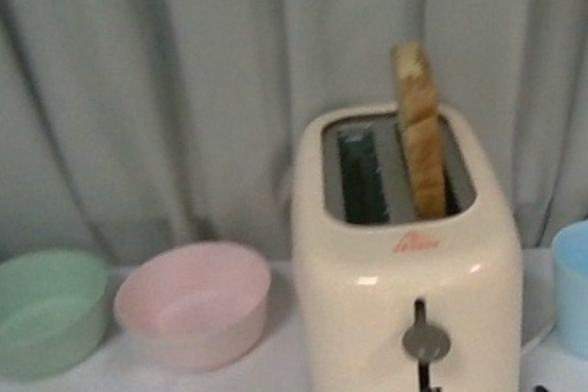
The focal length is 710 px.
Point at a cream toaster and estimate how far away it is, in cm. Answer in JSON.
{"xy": [410, 301], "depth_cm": 36.4}
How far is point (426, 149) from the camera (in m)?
0.413
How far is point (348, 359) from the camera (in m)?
0.384
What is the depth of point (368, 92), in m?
0.525
